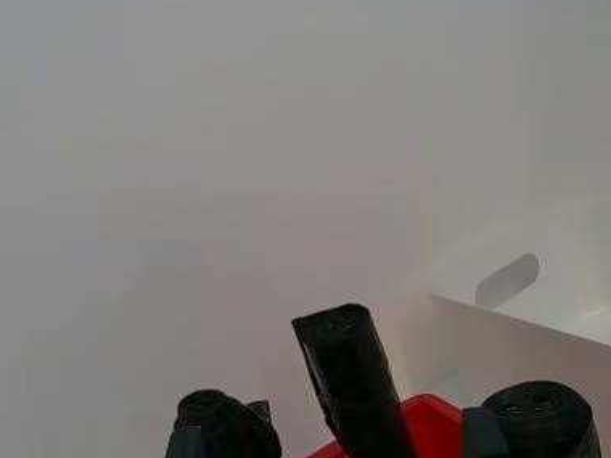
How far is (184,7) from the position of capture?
1.432 ft

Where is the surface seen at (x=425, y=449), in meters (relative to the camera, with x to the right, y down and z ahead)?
(0.084, 0.154, 0.442)

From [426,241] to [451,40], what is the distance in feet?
0.569

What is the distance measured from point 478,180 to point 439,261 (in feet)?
0.268

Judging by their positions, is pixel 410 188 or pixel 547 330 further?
pixel 410 188

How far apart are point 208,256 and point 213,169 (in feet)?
0.208

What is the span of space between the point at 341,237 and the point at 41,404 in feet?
0.827

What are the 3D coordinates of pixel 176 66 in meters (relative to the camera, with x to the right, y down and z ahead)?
(-0.090, -0.112, 0.439)

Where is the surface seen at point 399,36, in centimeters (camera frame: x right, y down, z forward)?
(7.7, -15.7, 51.6)

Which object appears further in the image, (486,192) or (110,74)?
(486,192)

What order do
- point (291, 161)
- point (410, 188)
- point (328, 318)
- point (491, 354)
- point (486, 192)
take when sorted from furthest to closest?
point (486, 192) > point (410, 188) > point (291, 161) > point (491, 354) > point (328, 318)

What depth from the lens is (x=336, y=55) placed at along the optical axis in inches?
19.43

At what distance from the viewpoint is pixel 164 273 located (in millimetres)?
452

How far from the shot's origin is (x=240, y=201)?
0.472 meters

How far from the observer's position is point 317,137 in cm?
49.4

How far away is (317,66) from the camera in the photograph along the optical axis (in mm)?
487

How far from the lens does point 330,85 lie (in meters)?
0.494

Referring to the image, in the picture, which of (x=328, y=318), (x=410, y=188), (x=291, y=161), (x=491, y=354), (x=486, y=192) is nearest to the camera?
(x=328, y=318)

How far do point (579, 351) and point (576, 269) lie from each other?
9.09 inches

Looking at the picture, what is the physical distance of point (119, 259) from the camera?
1.433 ft

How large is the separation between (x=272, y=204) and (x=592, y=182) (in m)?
0.355

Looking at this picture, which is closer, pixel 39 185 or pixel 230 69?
pixel 39 185

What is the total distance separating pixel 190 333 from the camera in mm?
466
